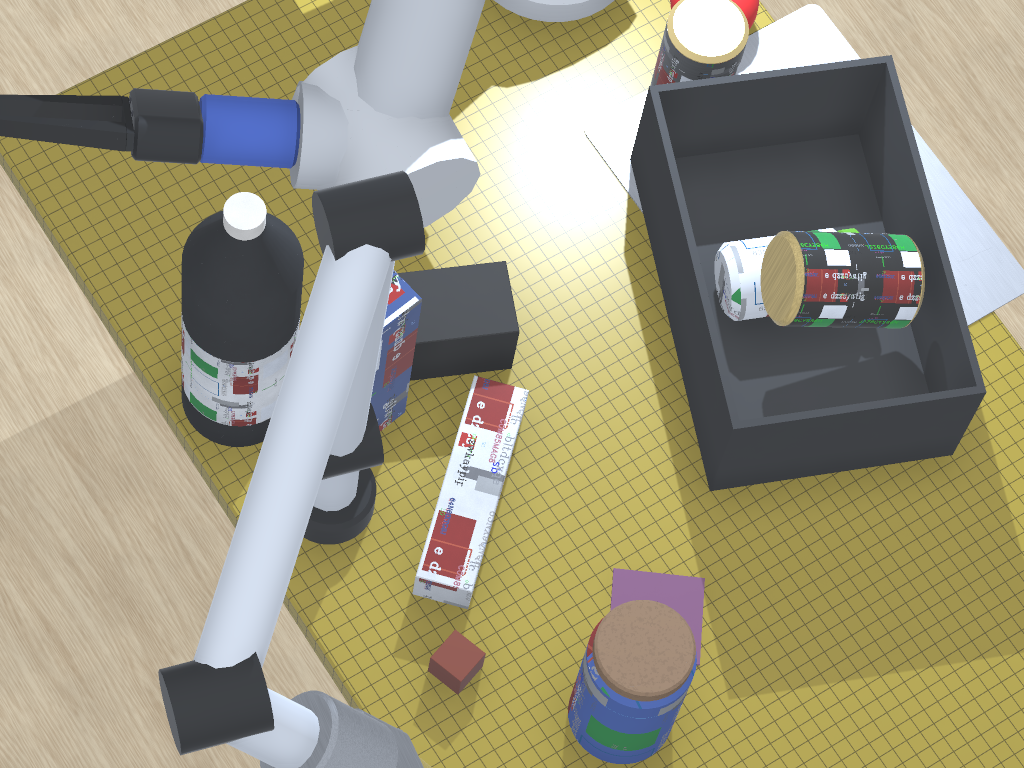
1. How far into the scene is the cube @ (x=456, y=662), counting from the camera, in centimeters? Leave out the unit.
243
2. Camera distance of the box @ (x=470, y=492), in centimeters? Leave out the unit.
248
3. If you stretched a string from the box @ (x=470, y=492) straight to the cube @ (x=456, y=662), how long would it be, in centimeters? Leave out the unit.
14
4. Would the jar @ (x=632, y=681) be more than 320 centimeters from the camera in this shot? Return a boolean.
false
